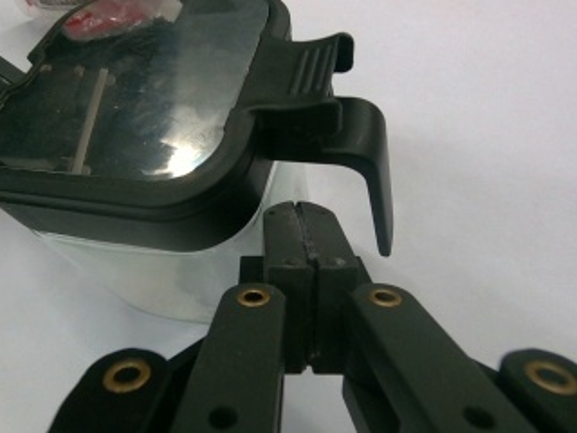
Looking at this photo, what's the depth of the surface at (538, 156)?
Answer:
about 16.9 centimeters
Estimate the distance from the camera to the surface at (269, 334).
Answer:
about 6.0 centimeters
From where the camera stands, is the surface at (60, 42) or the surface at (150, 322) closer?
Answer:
the surface at (60, 42)
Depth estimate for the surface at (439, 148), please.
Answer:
about 17.8 centimeters
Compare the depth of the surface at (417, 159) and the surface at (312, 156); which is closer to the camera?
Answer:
the surface at (312, 156)
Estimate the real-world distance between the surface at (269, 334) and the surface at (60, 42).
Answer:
about 11.3 centimeters
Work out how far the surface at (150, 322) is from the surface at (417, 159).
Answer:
about 13.2 centimeters
